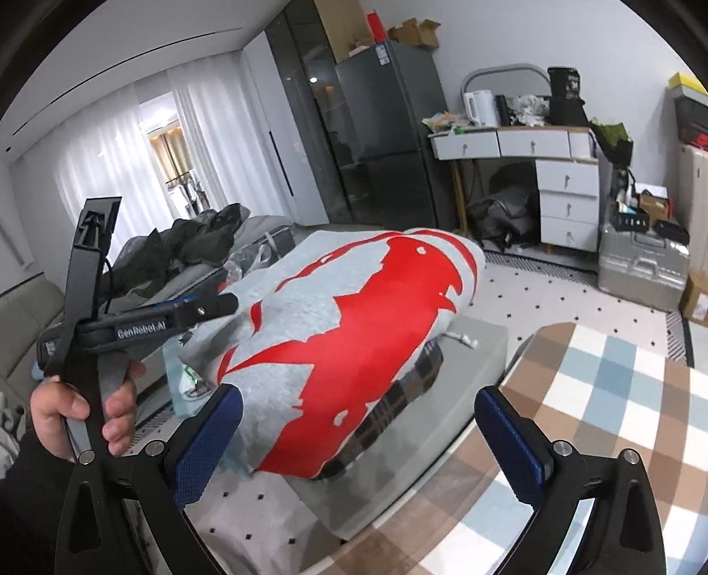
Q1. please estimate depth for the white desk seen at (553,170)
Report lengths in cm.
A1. 100.2

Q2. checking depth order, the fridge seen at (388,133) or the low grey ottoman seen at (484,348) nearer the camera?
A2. low grey ottoman

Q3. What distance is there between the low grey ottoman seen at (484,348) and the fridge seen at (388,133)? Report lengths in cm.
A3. 155.1

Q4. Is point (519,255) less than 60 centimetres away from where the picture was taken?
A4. no

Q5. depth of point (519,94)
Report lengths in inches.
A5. 44.9

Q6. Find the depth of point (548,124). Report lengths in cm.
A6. 95.1

